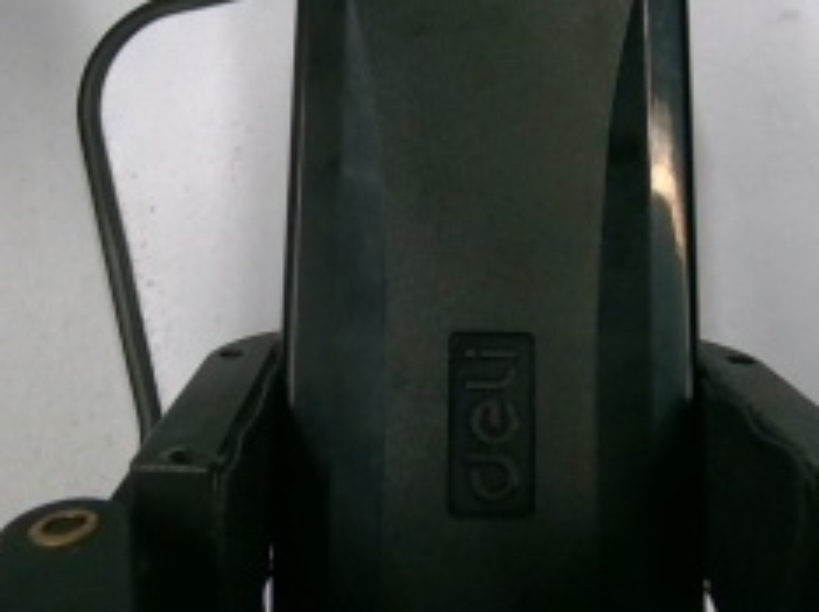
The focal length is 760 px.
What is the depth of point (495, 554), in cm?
7.6
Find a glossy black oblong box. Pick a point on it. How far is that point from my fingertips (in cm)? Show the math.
Where the fingertips would meet: pixel (457, 376), depth ≈ 11.2 cm
Glossy black oblong box: pixel (488, 571), depth ≈ 7.5 cm
Forward = object depth - fingertip depth = 7.5 - 11.2 = -3.7 cm
Right of the fingertips ≈ 0.0 cm
Down from the fingertips ≈ 1.7 cm
Straight-line distance = √(forward² + right² + down²) = √((-3.7)² + 0.0² + 1.7²) = 4.1 cm
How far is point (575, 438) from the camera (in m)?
0.077
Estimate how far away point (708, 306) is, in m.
0.121
